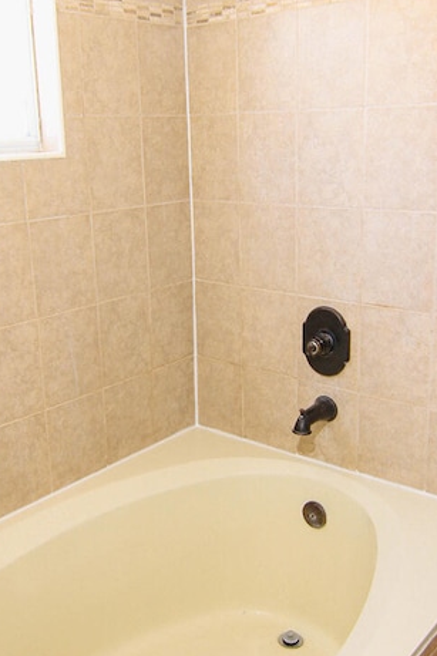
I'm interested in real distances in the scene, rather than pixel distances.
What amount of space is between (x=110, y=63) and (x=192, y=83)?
343 millimetres

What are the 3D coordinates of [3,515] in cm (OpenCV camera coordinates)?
(-61, 53, 207)

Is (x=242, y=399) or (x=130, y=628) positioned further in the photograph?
(x=242, y=399)

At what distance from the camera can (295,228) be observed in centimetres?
224

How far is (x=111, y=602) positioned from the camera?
2093 mm

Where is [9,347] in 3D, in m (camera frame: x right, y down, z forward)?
(-0.58, 0.05, 2.00)

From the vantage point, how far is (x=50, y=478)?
86.0 inches

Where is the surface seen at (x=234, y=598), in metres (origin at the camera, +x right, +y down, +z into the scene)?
(0.05, 0.85, 2.29)

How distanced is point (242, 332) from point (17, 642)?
3.81ft

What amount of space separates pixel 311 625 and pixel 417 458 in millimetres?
591

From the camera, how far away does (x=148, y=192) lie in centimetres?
233

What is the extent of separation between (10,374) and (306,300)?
916 millimetres

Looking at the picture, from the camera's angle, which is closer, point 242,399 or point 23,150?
point 23,150

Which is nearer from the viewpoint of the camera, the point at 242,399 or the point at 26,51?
the point at 26,51

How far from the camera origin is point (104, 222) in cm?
220

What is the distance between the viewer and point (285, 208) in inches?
88.4

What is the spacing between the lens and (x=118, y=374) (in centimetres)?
234

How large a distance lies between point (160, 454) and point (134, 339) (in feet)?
1.34

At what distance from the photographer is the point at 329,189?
84.0 inches

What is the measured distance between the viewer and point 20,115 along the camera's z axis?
2077mm

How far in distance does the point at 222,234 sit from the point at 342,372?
2.02 feet
